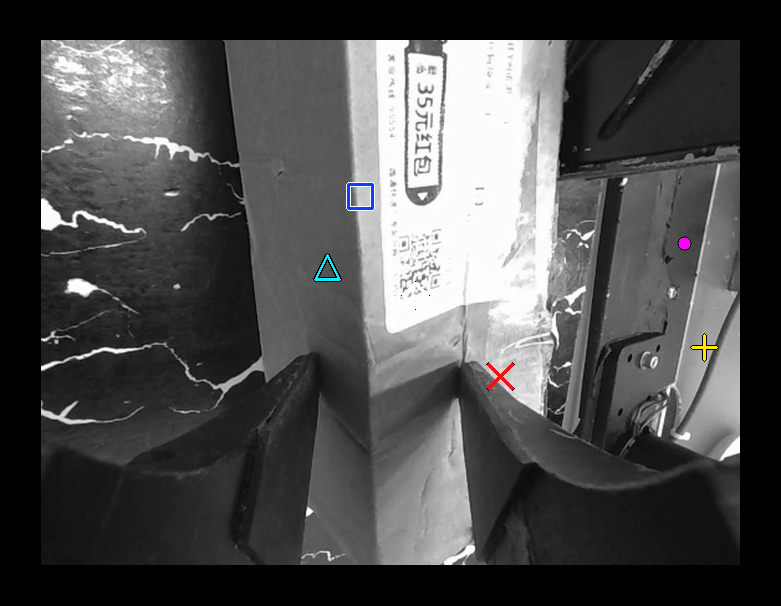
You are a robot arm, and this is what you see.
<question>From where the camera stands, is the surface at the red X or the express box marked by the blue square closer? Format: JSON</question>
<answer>{"answer": "express box marked by the blue square"}</answer>
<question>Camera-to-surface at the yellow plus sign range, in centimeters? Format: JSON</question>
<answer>{"answer_cm": 41.9}</answer>
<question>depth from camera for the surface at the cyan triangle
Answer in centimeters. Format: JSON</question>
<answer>{"answer_cm": 12.1}</answer>
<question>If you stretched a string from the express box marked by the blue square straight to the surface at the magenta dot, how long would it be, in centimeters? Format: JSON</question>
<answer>{"answer_cm": 33.1}</answer>
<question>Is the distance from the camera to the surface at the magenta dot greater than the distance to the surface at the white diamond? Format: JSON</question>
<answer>{"answer": true}</answer>
